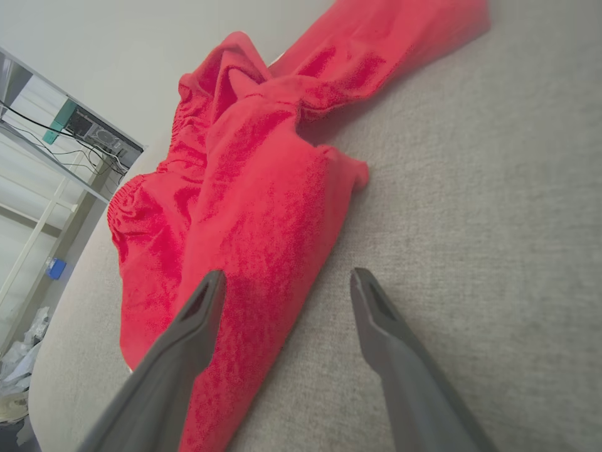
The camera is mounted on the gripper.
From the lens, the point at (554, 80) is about 10.9 centimetres away.
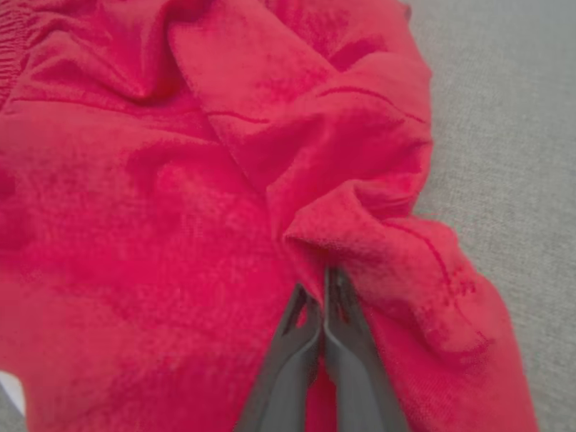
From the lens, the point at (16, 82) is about 17.0 centimetres away.
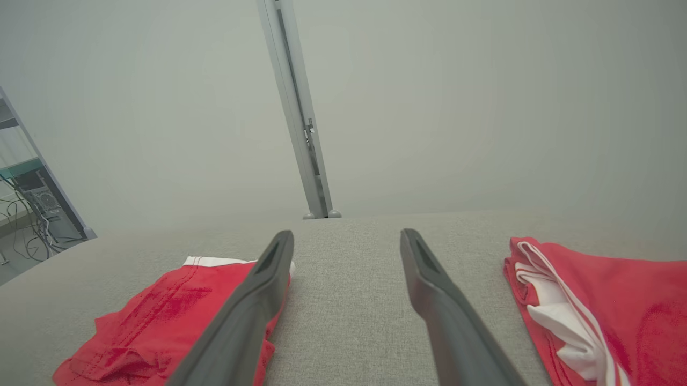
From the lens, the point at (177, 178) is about 83.1 centimetres away.
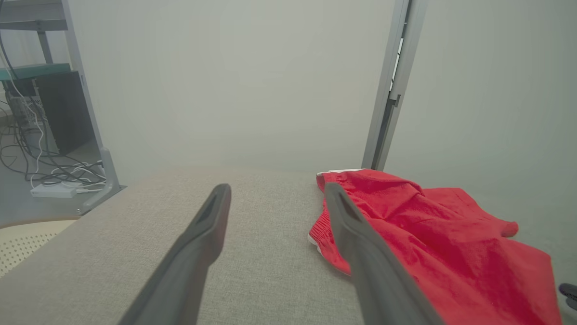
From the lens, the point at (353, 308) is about 21.2 centimetres away.
